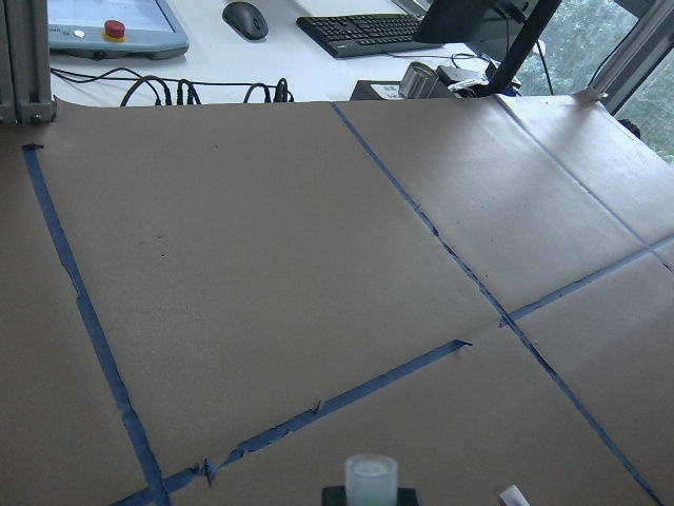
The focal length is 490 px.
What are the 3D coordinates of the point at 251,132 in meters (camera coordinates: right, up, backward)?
(-0.107, 0.152, -0.605)

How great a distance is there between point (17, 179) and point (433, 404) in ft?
1.387

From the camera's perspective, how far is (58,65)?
0.708 meters

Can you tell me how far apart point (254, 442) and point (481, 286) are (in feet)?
1.083

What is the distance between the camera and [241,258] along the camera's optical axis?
1.541 feet

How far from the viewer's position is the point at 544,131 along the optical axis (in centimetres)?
95.4

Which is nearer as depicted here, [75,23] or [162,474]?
[162,474]

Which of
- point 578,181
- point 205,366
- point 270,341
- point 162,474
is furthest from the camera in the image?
point 578,181

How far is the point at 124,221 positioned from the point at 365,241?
249 millimetres

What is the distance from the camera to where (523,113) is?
0.973 meters

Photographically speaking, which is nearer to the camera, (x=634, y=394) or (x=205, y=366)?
(x=205, y=366)

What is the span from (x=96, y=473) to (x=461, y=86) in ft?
3.432

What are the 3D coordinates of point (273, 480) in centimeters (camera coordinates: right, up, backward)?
(-4.6, -16.0, -34.8)

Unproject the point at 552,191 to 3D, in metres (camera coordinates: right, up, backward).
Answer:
(0.350, 0.105, -0.798)

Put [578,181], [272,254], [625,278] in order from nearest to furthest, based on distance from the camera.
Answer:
[272,254] < [625,278] < [578,181]

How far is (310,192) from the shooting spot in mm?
572

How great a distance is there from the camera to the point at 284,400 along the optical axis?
15.42 inches

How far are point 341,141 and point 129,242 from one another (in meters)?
0.332

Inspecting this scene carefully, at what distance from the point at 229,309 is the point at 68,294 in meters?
0.125

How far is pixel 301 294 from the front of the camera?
46.8 centimetres

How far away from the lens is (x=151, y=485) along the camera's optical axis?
1.044ft

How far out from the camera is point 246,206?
520 millimetres

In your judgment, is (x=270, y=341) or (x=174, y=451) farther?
(x=270, y=341)
